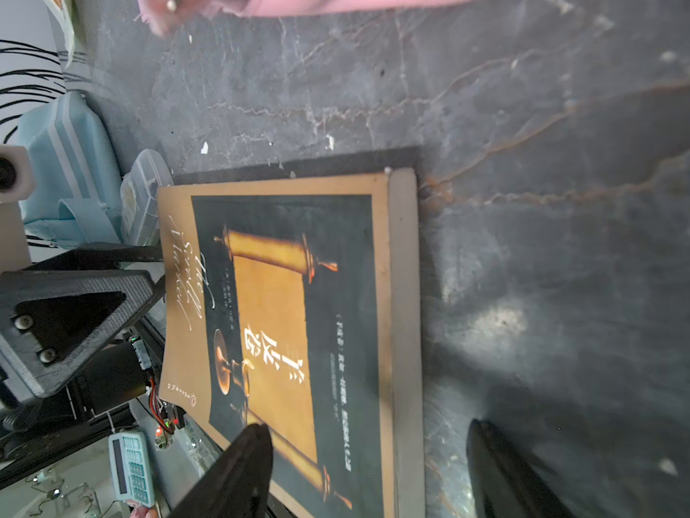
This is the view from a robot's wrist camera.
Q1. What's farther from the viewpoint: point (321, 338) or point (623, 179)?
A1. point (321, 338)

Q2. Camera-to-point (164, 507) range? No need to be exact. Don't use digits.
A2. five hundred ninety-nine millimetres

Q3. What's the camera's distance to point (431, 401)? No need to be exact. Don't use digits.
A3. one hundred eight millimetres

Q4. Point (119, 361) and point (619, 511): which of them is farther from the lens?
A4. point (119, 361)

